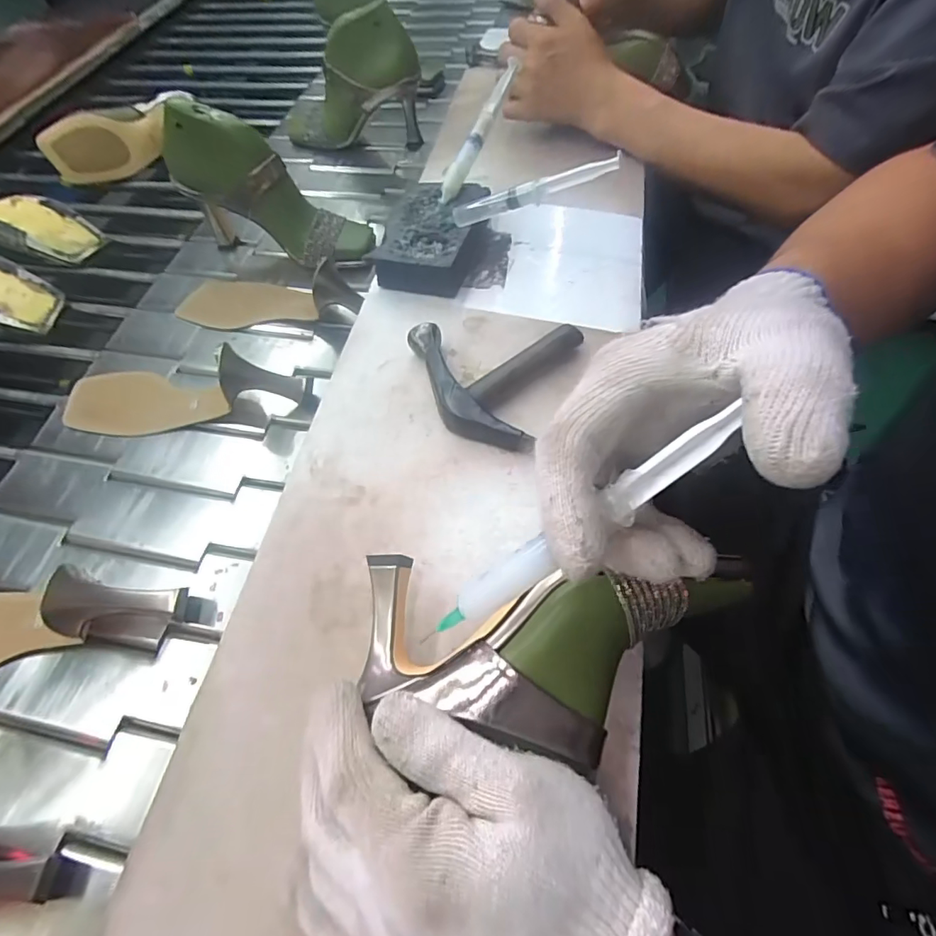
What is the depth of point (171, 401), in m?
0.432
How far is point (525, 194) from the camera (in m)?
0.411
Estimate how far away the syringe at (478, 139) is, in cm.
48.2
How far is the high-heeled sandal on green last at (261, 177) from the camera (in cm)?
54.3
